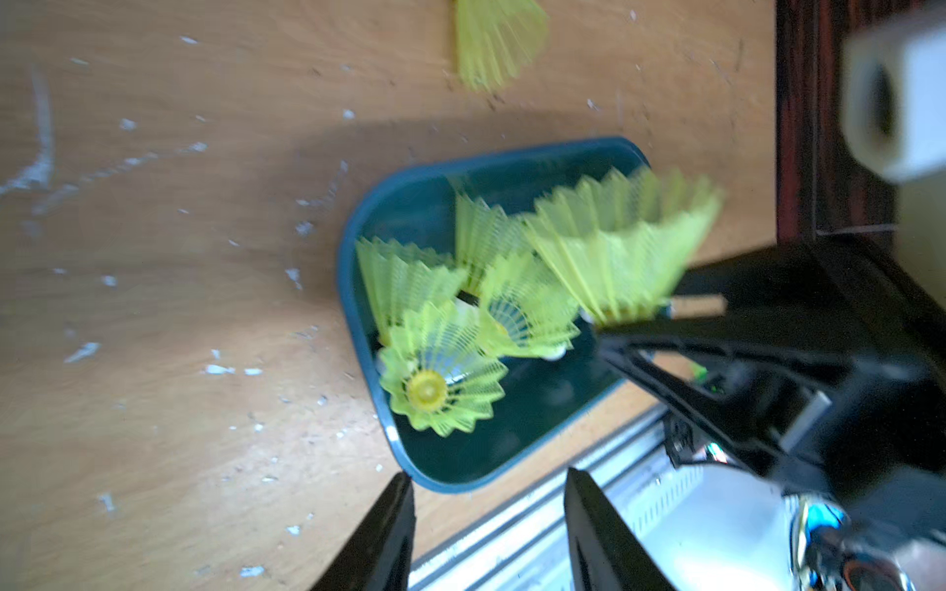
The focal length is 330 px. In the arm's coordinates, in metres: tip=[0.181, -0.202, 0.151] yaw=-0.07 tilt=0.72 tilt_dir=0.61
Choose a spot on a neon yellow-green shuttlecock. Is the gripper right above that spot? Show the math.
Neon yellow-green shuttlecock: pixel (441, 378)
Where the gripper would land: (391, 403)
Offset right in the image ≈ 0.036 m
Offset up in the image ≈ 0.003 m
Image right, in the arm's axes = (cos(yaw), sin(yaw)) = (cos(-0.07), sin(-0.07)) = (0.998, -0.070)
Image up, in the arm's axes = (-sin(yaw), cos(yaw)) = (0.070, 0.998)
Move = offset right × image right + offset up × image up = 0.036 × (0.998, -0.070) + 0.003 × (0.070, 0.998) = (0.036, 0.000) m
Goal = tip + move = (0.181, -0.202) + (0.036, 0.000) = (0.217, -0.202) m
Distance to move = √(0.036² + 0.000²) = 0.036 m
Lined up (within 0.02 m)? 0.036 ≥ 0.02, so no
